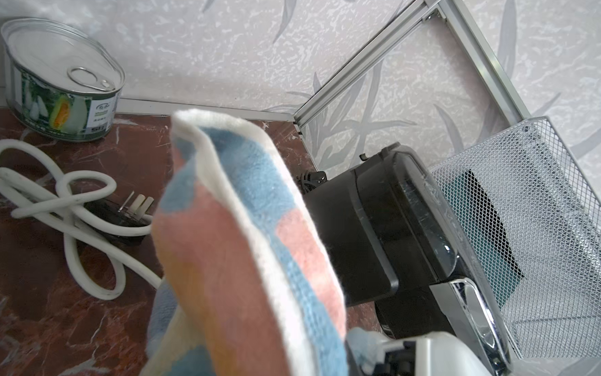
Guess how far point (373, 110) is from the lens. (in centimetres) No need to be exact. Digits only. 56
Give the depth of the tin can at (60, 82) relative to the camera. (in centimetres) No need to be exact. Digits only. 19
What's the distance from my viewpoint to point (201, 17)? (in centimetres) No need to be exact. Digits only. 27
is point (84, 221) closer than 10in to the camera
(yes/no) Yes.
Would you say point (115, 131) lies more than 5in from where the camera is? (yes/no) Yes.
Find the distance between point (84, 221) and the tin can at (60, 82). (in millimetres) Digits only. 109
